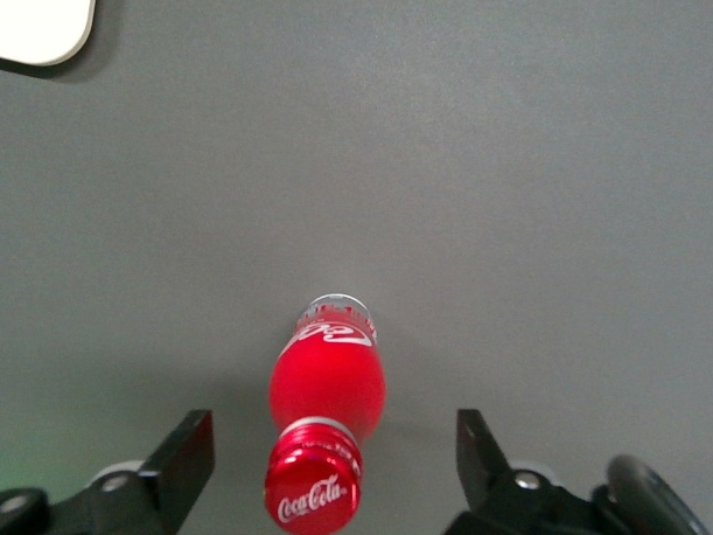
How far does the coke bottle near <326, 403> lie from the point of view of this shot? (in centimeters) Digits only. 15.3
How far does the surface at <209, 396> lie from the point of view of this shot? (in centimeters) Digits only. 30.9
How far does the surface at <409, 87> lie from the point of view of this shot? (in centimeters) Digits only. 28.9
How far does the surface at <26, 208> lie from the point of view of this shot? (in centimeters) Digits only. 29.1
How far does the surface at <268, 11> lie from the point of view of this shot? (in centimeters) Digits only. 28.1
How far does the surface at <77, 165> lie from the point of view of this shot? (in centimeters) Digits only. 28.9
